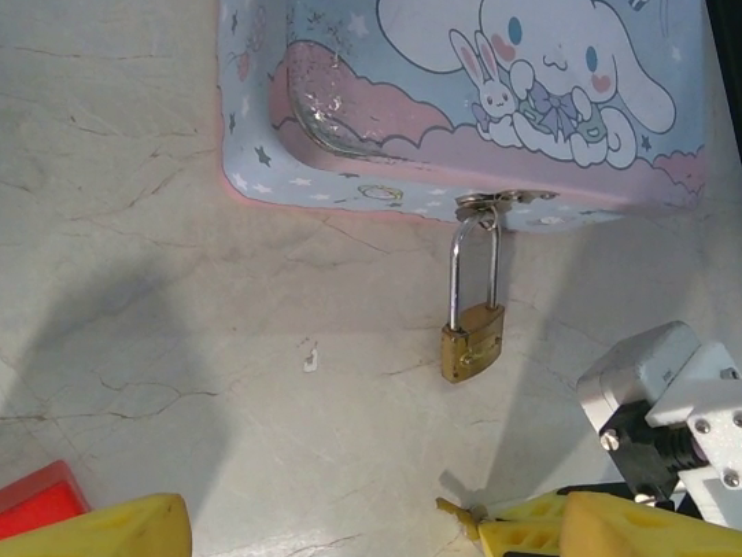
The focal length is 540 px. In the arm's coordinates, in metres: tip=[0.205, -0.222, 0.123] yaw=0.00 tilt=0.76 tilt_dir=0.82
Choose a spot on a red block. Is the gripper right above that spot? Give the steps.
Red block: pixel (44, 498)
Going straight down, the gripper lands at: (203, 444)
Gap right in the image ≈ -0.047 m
Gap up in the image ≈ -0.006 m
Image right, in the arm's axes = (cos(yaw), sin(yaw)) = (cos(0.00), sin(0.00)) = (1.000, 0.000)
Image up, in the arm's axes = (-sin(yaw), cos(yaw)) = (0.000, 1.000)
Move = gap right × image right + gap up × image up = -0.047 × (1.000, 0.000) + (-0.006) × (0.000, 1.000) = (-0.047, -0.006) m
New position = tip + move = (0.205, -0.222) + (-0.047, -0.006) = (0.158, -0.228) m
Length of the move = √((-0.047)² + (-0.006)²) = 0.047 m
Lined up (within 0.02 m)? 0.047 ≥ 0.02, so no
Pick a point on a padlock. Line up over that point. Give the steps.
Padlock: pixel (475, 331)
Going straight down, the gripper lands at: (203, 444)
Gap right in the image ≈ 0.100 m
Gap up in the image ≈ 0.039 m
Image right, in the arm's axes = (cos(yaw), sin(yaw)) = (cos(0.00), sin(0.00)) = (1.000, 0.000)
Image up, in the arm's axes = (-sin(yaw), cos(yaw)) = (0.000, 1.000)
Move = gap right × image right + gap up × image up = 0.100 × (1.000, 0.000) + 0.039 × (0.000, 1.000) = (0.100, 0.039) m
New position = tip + move = (0.205, -0.222) + (0.100, 0.039) = (0.305, -0.183) m
Length of the move = √(0.100² + 0.039²) = 0.107 m
Lined up already (within 0.02 m)? 0.107 ≥ 0.02, so no
